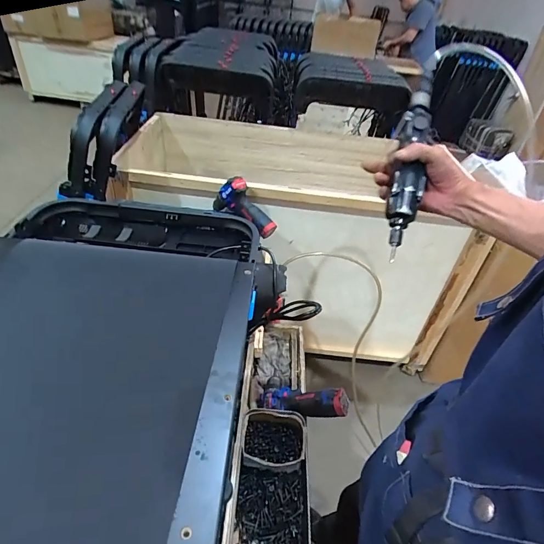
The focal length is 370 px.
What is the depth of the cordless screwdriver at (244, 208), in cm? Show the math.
Opposite edges: (217, 193), (277, 227)
Physical size parallel to the image plane ~ 20.3 cm
Apparent size = sqrt((277 - 217)**2 + (227 - 193)**2) = 69 px
Depth = focal length * physical size / apparent size = 370 * 20.3 / 69 = 108.9 cm
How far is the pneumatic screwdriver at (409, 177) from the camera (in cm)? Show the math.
Opposite edges: (424, 70), (400, 246)
Physical size parallel to the image plane ~ 26.4 cm
Apparent size = sqrt((424 - 400)**2 + (246 - 70)**2) = 178 px
Depth = focal length * physical size / apparent size = 370 * 26.4 / 178 = 54.9 cm
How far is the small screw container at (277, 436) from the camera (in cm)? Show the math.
Opposite edges: (240, 440), (306, 440)
Physical size parallel to the image plane ~ 13.1 cm
Apparent size = 306 - 240 = 66 px
Depth = focal length * physical size / apparent size = 370 * 13.1 / 66 = 73.4 cm
